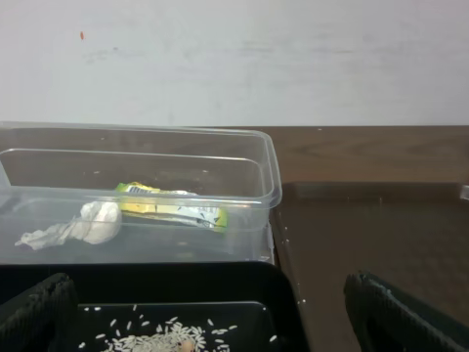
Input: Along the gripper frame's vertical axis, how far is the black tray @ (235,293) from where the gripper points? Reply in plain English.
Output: Move 140 millimeters down.
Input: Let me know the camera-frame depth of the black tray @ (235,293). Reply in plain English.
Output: That's 276 millimeters.
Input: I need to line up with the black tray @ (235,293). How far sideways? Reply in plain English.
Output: Around 24 millimeters to the right.
